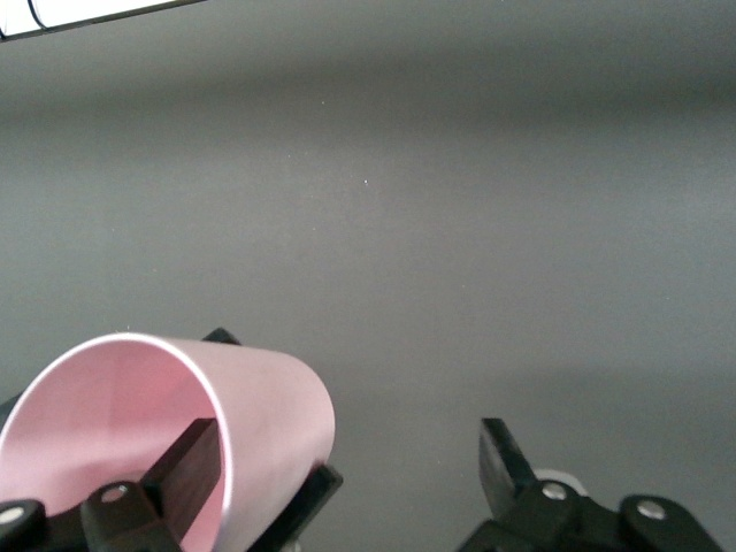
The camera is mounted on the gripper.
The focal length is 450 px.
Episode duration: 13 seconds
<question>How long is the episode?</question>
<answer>13 seconds</answer>
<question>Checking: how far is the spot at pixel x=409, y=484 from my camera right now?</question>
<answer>524 mm</answer>
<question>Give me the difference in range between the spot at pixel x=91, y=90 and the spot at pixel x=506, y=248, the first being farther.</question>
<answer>130 mm</answer>
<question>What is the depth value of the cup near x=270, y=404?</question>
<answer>147 mm</answer>
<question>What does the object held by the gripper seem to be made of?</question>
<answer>It seems to be made of smooth plastic.</answer>
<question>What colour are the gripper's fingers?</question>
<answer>The gripper's fingers are black.</answer>
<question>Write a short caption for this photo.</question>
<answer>Robot gripper holding a pink cup</answer>
